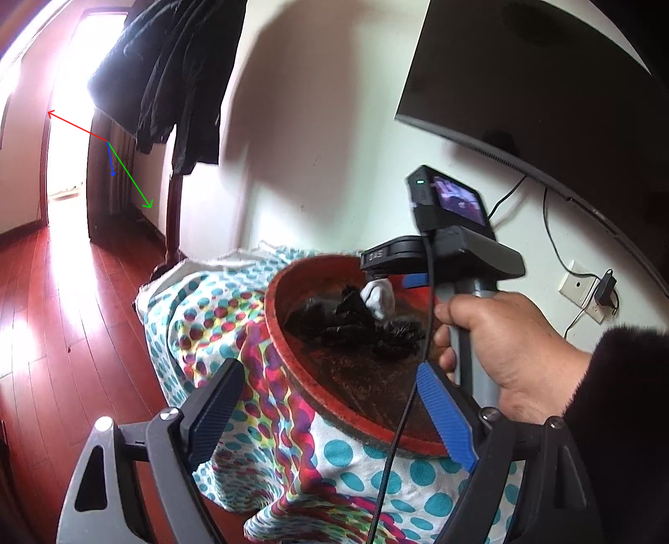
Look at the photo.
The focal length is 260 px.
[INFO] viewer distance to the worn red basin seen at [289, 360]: 18.1 cm.
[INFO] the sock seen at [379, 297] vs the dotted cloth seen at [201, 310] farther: The dotted cloth.
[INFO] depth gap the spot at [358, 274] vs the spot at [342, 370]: 17.3 cm.
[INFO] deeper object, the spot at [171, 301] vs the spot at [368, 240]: The spot at [368, 240].
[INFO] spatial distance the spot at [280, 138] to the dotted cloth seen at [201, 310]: 63.7 cm.
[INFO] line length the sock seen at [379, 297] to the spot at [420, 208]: 13.3 cm.
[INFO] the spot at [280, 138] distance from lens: 74.3 cm.
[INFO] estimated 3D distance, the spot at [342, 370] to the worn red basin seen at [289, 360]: 7.7 cm.
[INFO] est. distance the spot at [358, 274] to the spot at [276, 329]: 23.3 cm.
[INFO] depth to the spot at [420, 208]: 20.2 cm.
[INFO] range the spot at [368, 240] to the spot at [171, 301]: 50.9 cm.
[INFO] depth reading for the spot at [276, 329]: 20.6 cm.
